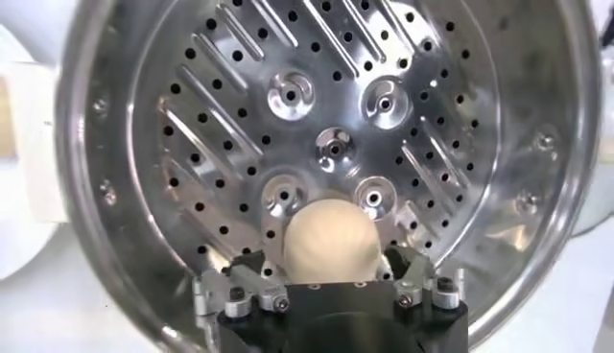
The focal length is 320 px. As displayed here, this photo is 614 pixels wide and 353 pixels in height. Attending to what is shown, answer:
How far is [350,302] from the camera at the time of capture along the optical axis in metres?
0.148

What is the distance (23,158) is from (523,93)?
0.316 metres

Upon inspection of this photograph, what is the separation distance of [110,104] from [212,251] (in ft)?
0.400

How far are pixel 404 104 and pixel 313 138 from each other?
2.93 inches

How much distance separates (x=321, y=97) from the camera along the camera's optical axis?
22.5cm

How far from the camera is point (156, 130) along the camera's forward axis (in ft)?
0.686

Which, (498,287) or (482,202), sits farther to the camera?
(482,202)

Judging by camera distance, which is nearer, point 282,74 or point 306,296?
point 306,296

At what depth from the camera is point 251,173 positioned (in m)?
0.231

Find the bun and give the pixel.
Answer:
(328, 242)

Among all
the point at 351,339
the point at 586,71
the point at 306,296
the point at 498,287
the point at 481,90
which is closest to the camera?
the point at 351,339

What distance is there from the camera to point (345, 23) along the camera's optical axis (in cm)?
21.6

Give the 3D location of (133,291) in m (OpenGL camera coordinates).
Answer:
(-0.094, -0.058, -0.167)

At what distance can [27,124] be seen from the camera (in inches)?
6.24

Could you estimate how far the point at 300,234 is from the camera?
23.8cm

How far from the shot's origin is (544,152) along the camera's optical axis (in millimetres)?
222

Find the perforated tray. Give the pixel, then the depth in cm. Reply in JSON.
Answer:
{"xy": [325, 115], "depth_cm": 22.9}

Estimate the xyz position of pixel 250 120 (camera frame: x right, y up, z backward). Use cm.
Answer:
(-4.1, 4.3, -22.0)

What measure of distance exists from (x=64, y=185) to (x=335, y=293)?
0.458 feet
